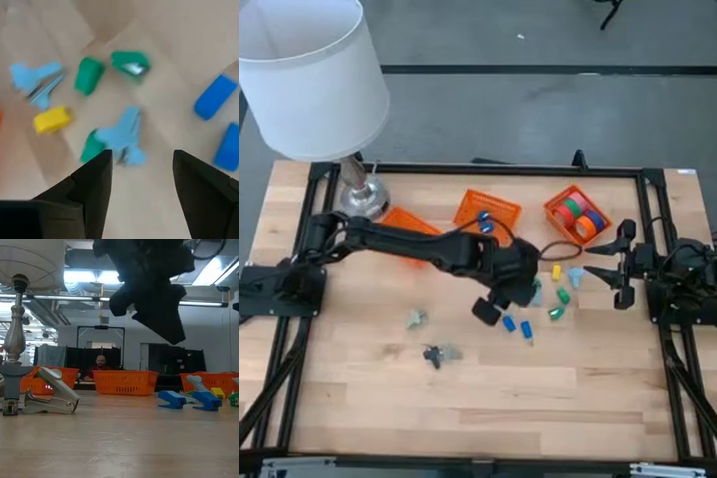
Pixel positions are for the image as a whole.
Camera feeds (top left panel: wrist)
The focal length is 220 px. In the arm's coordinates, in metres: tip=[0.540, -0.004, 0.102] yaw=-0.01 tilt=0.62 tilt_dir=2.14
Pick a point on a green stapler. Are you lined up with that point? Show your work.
Green stapler: at (125, 60)
Where the gripper would land if lowered straight down: (172, 157)
Gap right in the image ≈ -0.037 m
Gap up in the image ≈ 0.094 m
Image right, in the arm's axes = (cos(yaw), sin(yaw)) = (cos(-0.01), sin(-0.01)) = (1.000, -0.010)
Image up, in the arm's axes = (-sin(yaw), cos(yaw)) = (0.010, 1.000)
Move = gap right · image right + gap up · image up = -0.037 · (1.000, -0.010) + 0.094 · (0.010, 1.000) = (-0.036, 0.094) m
Goal = tip + move = (0.540, -0.004) + (-0.036, 0.094) = (0.504, 0.090) m
Length of the move = √((-0.036)² + 0.094²) = 0.101 m
Lined up (within 0.02 m)? 0.101 ≥ 0.02, so no
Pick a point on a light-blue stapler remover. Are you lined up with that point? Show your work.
Light-blue stapler remover: at (123, 133)
Where the gripper would land if lowered straight down: (172, 157)
Gap right in the image ≈ -0.032 m
Gap up in the image ≈ 0.021 m
Image right, in the arm's axes = (cos(yaw), sin(yaw)) = (cos(-0.01), sin(-0.01)) = (1.000, -0.010)
Image up, in the arm's axes = (-sin(yaw), cos(yaw)) = (0.010, 1.000)
Move = gap right · image right + gap up · image up = -0.032 · (1.000, -0.010) + 0.021 · (0.010, 1.000) = (-0.032, 0.021) m
Goal = tip + move = (0.540, -0.004) + (-0.032, 0.021) = (0.508, 0.017) m
Length of the move = √((-0.032)² + 0.021²) = 0.038 m
Lined up (within 0.02 m)? 0.038 ≥ 0.02, so no
